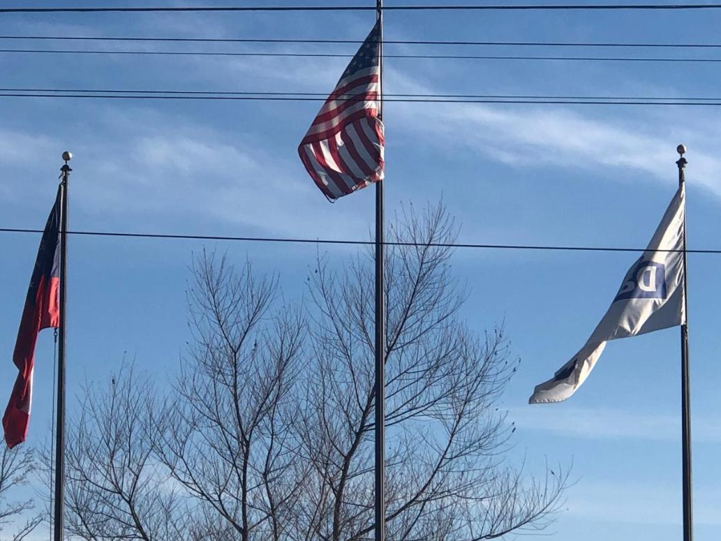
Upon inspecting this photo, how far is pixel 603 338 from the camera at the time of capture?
14694 millimetres

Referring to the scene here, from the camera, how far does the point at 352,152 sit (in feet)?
45.7

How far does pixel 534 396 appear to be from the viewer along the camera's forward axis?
569 inches

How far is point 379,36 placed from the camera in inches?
564

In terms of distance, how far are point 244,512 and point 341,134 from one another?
7.94m

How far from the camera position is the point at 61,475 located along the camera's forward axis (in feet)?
50.0

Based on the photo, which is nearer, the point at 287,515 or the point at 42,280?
the point at 42,280

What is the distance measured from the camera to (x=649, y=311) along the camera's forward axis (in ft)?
49.1

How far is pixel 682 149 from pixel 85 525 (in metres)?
10.7

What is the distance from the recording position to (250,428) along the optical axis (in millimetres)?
20628

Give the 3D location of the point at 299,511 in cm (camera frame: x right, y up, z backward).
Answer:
(-92, -367, -1973)

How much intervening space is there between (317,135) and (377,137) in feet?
2.12

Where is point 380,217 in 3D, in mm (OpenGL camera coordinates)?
(213, 580, -14197)

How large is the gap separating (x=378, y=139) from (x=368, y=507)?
7617 mm

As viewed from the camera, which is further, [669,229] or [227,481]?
[227,481]

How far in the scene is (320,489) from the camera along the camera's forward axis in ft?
65.4

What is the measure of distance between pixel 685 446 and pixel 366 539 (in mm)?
6419

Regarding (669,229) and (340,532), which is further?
(340,532)

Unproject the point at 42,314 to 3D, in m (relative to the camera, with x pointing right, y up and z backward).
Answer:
(-3.87, -0.53, -15.73)

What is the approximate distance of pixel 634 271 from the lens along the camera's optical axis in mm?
15074

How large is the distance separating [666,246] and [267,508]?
7794mm
